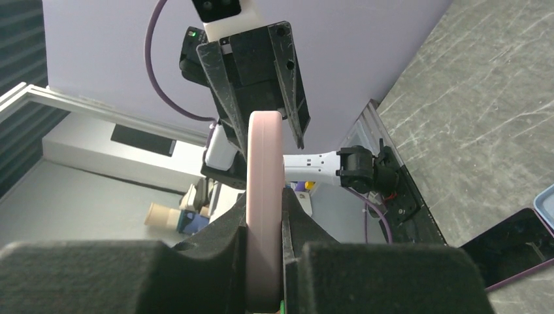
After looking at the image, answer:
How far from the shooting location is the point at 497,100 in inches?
18.45

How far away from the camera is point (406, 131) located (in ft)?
2.185

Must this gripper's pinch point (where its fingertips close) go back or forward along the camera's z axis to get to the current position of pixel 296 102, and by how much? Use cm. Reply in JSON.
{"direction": "forward", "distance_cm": 10.6}

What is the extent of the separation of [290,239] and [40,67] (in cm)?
354.5

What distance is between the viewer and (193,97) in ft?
2.663

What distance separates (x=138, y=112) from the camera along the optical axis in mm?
838

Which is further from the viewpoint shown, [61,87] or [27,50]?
[27,50]

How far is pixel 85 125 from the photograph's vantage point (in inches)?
128.24

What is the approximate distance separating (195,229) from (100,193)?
1.139m

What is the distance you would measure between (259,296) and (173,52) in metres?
0.761

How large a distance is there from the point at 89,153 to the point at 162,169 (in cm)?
78.4

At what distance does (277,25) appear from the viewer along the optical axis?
0.266 metres

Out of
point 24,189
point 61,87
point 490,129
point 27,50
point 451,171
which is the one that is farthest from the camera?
point 24,189

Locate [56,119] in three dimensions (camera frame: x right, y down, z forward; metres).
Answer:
(-2.528, -0.406, 3.141)

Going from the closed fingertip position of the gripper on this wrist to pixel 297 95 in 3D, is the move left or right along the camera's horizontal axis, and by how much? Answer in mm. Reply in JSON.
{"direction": "right", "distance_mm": 21}

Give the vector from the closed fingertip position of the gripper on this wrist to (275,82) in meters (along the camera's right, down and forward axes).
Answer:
(-0.001, -0.094, 0.141)

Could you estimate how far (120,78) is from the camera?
768 mm

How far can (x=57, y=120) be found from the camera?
124.51 inches

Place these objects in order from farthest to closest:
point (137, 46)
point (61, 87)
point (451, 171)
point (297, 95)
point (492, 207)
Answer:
point (61, 87) → point (137, 46) → point (451, 171) → point (492, 207) → point (297, 95)

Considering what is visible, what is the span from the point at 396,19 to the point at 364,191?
1.424 ft

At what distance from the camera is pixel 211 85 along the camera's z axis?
270 millimetres

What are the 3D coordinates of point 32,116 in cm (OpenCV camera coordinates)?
(-245.9, -38.9, 275.9)

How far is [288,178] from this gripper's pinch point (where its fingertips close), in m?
0.486

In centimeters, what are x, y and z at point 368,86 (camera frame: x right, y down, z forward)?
(24.9, -20.0, 81.2)

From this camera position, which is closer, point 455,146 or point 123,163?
point 455,146

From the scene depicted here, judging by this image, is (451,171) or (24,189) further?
(24,189)

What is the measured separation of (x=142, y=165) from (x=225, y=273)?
3.518m
